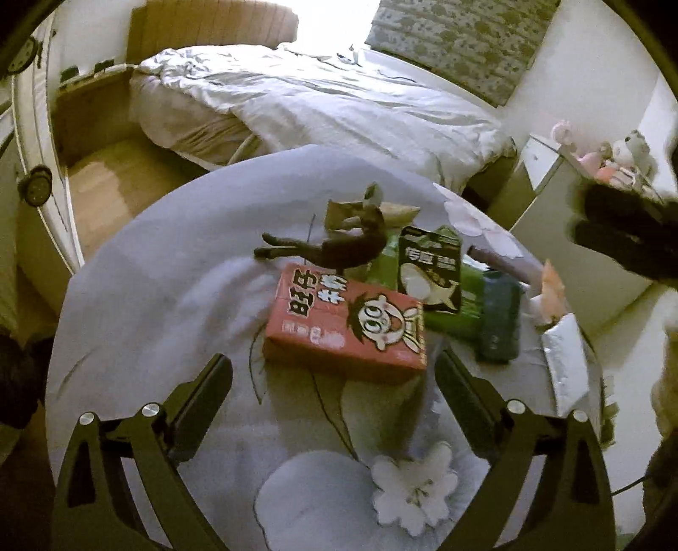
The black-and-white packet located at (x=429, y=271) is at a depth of 7.3 inches.
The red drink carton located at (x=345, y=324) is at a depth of 5.1 inches.
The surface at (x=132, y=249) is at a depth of 5.5 inches.
